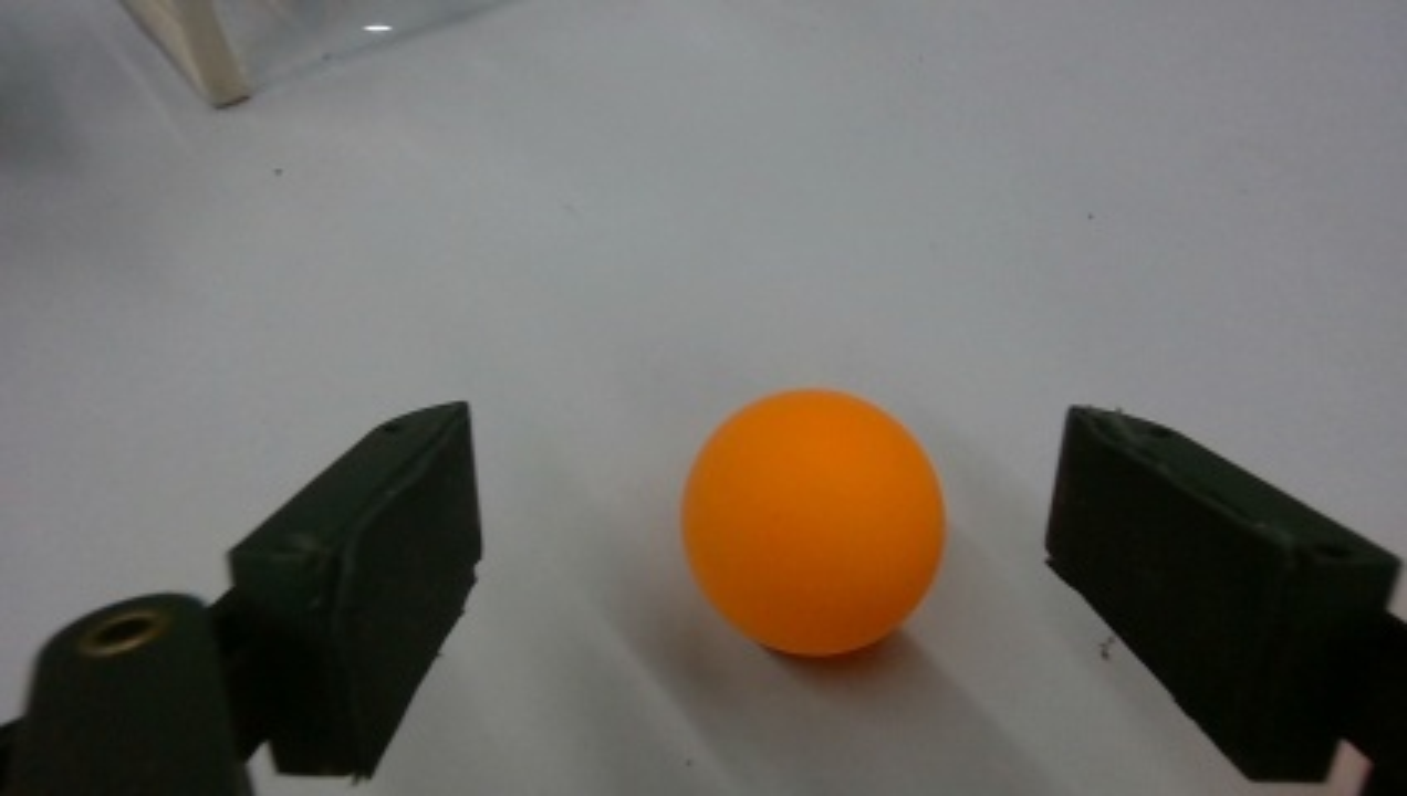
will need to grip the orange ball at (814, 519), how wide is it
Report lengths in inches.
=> about 1.5 in
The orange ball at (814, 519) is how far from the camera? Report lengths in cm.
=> about 9.5 cm
